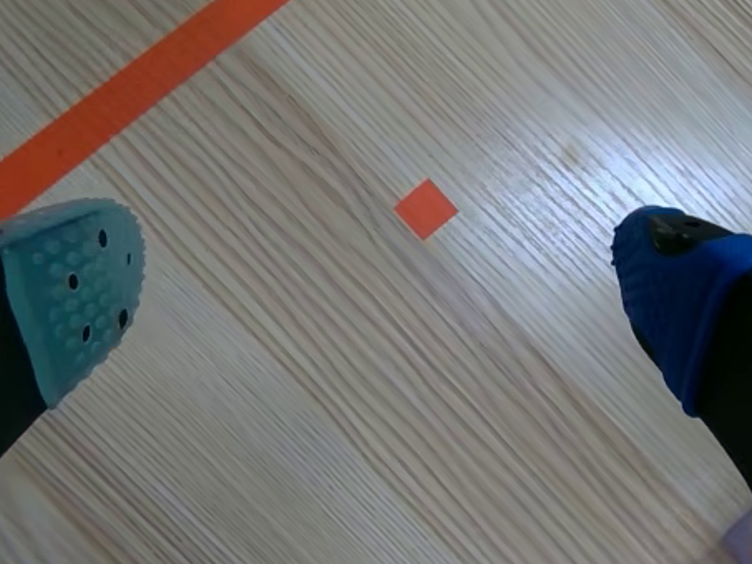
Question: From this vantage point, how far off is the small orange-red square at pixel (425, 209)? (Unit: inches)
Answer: The camera is 10.8 inches from the small orange-red square at pixel (425, 209).

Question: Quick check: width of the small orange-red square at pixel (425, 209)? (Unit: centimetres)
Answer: Just about 1.9 centimetres.

